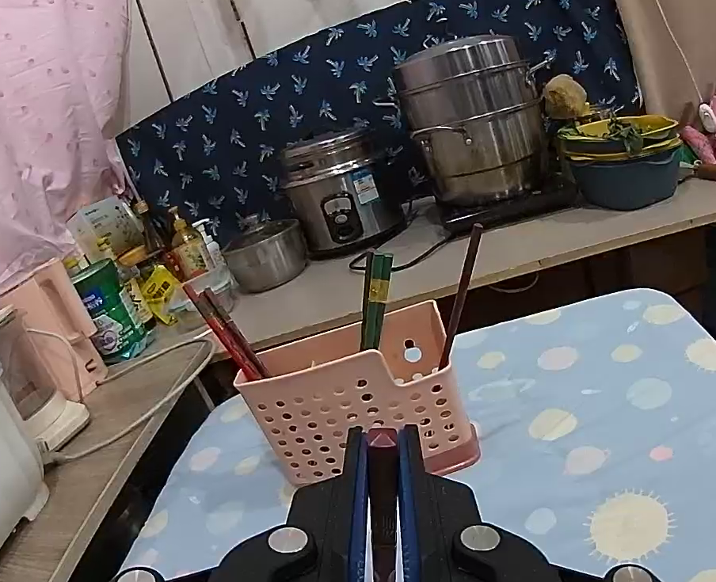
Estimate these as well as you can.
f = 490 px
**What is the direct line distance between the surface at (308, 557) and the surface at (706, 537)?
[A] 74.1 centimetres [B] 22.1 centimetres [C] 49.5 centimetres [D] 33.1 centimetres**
D

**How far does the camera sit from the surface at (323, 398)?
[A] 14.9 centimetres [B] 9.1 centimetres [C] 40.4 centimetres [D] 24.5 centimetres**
C

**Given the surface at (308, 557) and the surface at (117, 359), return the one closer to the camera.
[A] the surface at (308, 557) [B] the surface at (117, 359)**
A

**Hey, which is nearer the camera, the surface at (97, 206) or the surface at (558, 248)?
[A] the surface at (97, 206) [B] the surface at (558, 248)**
B

